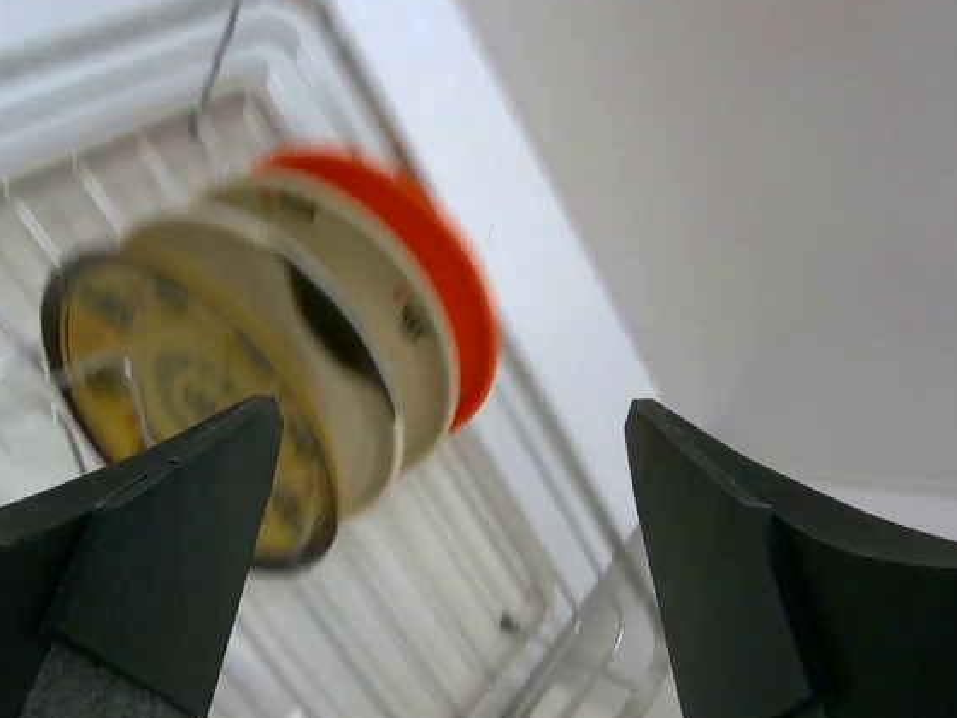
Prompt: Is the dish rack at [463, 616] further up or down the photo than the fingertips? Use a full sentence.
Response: The dish rack at [463, 616] is further down in the photo.

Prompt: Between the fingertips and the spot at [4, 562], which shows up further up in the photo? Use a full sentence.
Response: The fingertips are further up in the photo.

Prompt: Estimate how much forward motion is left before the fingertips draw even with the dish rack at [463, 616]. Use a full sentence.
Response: The remaining forward travel before the fingers are even with the dish rack at [463, 616] is 53 mm.

